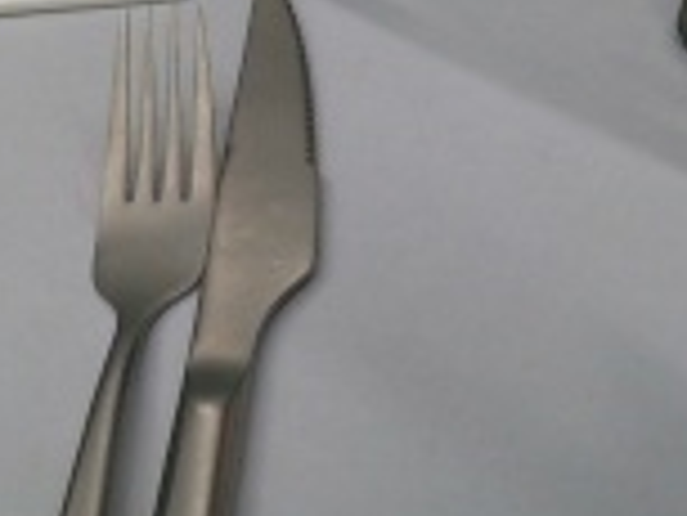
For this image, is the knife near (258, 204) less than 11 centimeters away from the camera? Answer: no
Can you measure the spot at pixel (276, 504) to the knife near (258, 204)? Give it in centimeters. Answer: I get 6.3 centimeters.
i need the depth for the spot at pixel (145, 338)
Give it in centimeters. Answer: 17.5 centimeters or so.
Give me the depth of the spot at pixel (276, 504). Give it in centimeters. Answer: The depth is 15.4 centimeters.
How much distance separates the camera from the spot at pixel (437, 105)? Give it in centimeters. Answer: Around 20.8 centimeters.
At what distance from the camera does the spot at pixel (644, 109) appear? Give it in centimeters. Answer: Looks like 20.2 centimeters.
